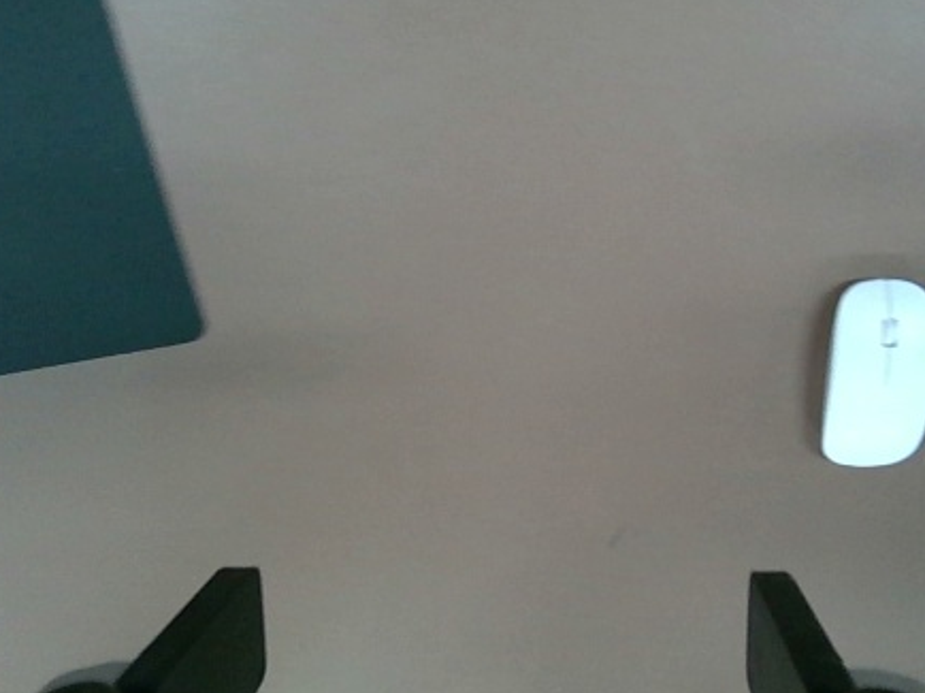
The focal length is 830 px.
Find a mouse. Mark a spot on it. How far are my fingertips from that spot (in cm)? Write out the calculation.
Where the fingertips would meet: pixel (504, 615), depth ≈ 16.4 cm
Mouse: pixel (879, 369), depth ≈ 45.1 cm
Ahead = object depth − fingertip depth = 45.1 − 16.4 = 28.7 cm
Right of the fingertips ≈ 18.7 cm
Down from the fingertips ≈ -2.6 cm
Distance = √(ahead² + right² + down²) = √(28.7² + 18.7² + (-2.6)²) = 34.4 cm
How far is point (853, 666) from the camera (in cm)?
53.5
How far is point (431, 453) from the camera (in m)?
0.49
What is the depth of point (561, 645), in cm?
53.1
